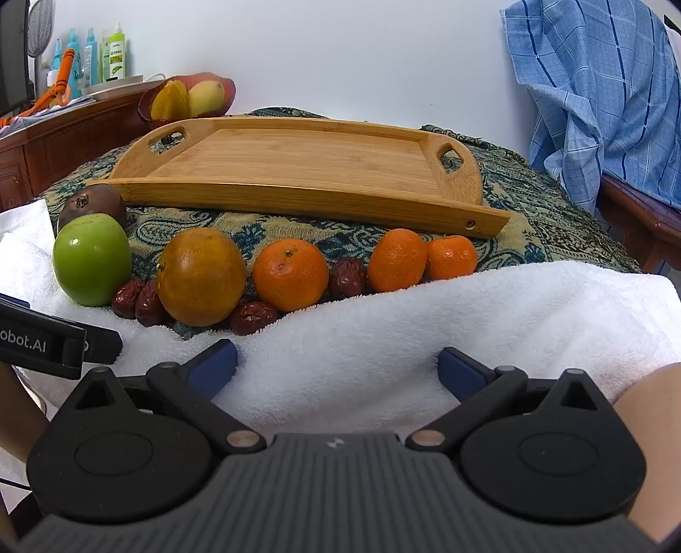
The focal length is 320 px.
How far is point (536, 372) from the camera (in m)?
0.138
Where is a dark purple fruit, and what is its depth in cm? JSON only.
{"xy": [249, 317], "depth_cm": 15.6}
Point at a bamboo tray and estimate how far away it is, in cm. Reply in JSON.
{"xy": [310, 167], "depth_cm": 30.4}
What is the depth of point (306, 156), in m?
0.330
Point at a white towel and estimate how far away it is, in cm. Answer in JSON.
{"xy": [348, 365], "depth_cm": 13.5}
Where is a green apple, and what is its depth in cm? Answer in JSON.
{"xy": [90, 254], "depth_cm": 14.5}
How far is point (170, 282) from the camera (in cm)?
14.1
